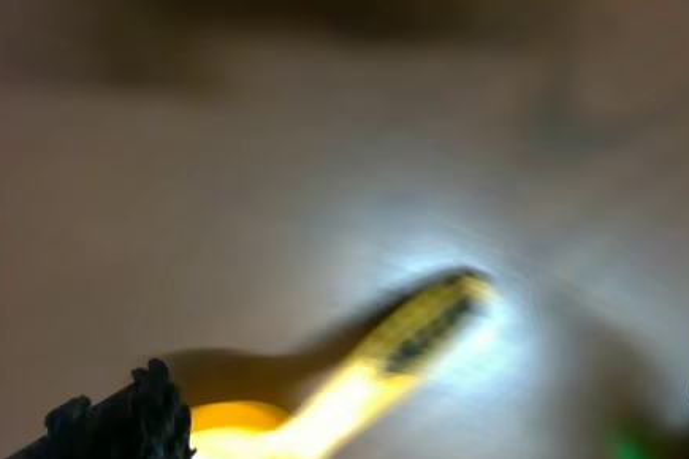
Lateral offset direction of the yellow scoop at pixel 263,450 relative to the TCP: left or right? left
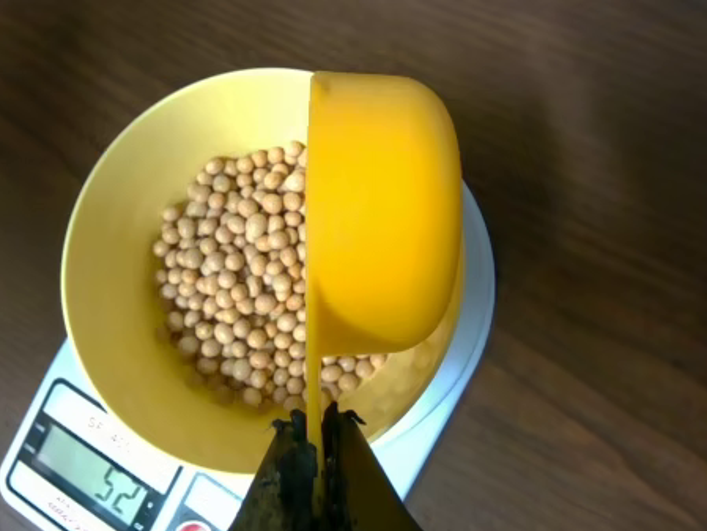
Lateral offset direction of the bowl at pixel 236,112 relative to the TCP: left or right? left
